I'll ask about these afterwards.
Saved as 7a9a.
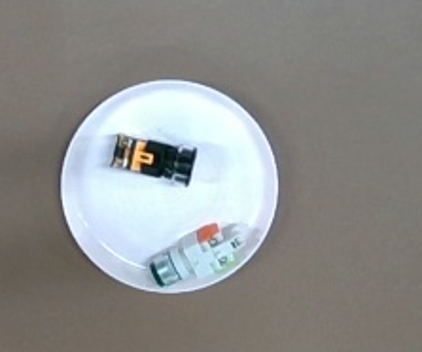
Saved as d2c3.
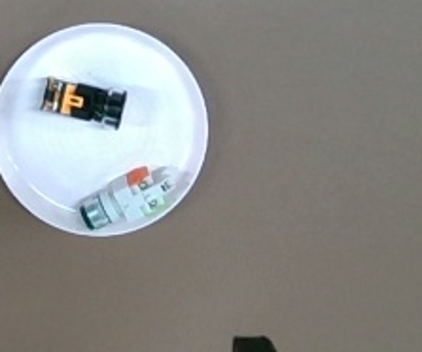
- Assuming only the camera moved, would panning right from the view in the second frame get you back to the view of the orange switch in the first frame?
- no
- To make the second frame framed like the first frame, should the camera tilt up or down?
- up
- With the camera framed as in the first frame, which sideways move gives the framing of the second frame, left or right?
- right
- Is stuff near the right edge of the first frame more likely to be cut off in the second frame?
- no
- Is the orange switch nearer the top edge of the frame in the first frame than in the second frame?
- no
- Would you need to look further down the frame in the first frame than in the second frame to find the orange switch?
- yes
